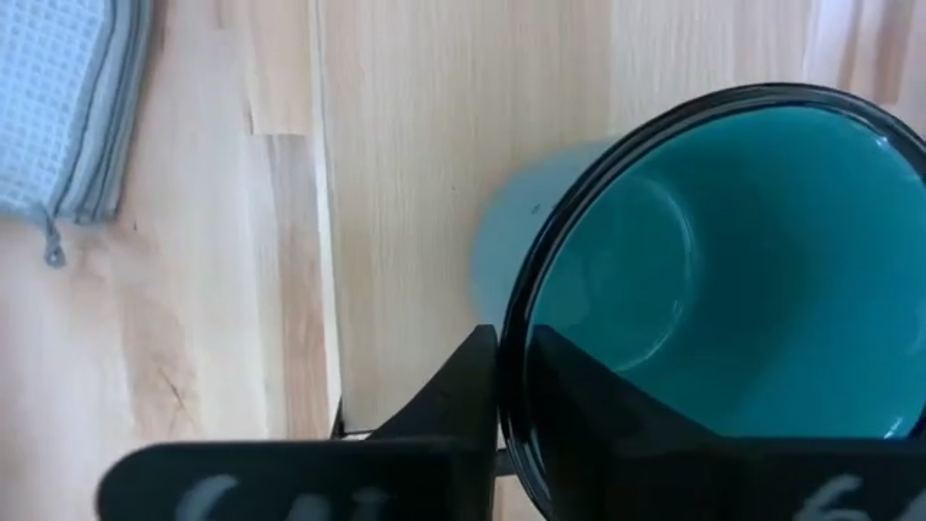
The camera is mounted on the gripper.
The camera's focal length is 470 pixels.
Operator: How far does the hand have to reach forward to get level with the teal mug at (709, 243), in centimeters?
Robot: 6.1 centimeters
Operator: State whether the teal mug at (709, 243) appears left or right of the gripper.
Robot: Right
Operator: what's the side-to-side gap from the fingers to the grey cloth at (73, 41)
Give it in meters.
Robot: Left by 0.229 meters
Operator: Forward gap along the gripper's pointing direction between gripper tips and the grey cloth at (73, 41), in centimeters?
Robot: 18.6 centimeters
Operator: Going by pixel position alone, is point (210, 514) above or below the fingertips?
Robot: Below
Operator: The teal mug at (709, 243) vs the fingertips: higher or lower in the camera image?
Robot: Higher
